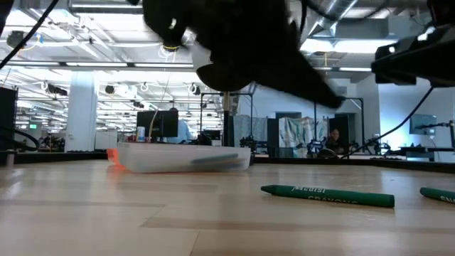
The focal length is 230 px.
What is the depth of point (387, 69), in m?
0.27
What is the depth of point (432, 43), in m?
0.28
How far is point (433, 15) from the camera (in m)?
0.28
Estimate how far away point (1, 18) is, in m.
0.35
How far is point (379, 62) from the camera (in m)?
0.26
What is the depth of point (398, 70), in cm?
24.1
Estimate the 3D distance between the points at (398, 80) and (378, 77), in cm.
7.6
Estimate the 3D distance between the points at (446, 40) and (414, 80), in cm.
5.9
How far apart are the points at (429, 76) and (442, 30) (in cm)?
9.3
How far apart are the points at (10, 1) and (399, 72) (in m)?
0.54
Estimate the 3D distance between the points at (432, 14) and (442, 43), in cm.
6.9
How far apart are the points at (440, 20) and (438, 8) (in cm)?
1.4
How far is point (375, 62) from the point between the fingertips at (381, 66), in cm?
1.2
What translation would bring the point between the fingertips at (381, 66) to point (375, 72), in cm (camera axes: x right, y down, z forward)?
0.1, 0.4, 1.1
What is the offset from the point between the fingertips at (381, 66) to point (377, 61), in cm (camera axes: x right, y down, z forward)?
0.1, -0.8, 0.9
